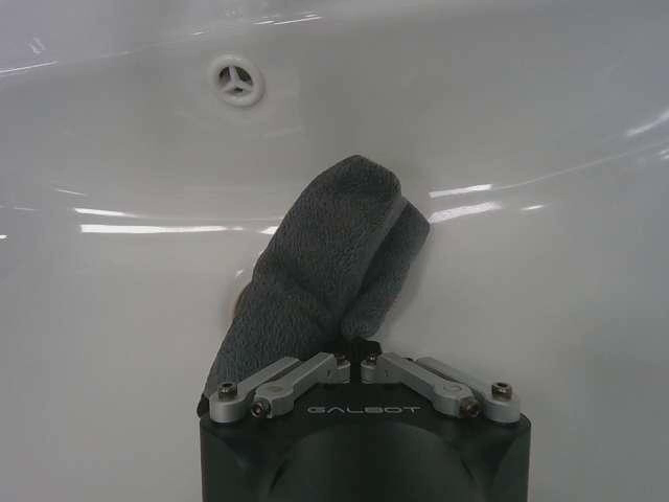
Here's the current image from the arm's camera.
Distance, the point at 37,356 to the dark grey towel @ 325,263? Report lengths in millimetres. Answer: 217 mm
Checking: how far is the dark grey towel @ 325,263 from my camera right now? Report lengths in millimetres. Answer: 190 mm
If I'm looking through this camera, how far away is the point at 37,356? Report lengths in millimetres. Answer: 266 mm
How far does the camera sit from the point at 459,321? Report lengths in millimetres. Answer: 225 mm
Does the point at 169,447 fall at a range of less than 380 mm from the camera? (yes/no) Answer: Yes
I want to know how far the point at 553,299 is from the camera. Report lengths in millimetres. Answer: 218 mm
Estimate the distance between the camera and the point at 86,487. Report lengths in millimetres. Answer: 236 mm
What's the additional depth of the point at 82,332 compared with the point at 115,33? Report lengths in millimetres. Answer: 64 mm
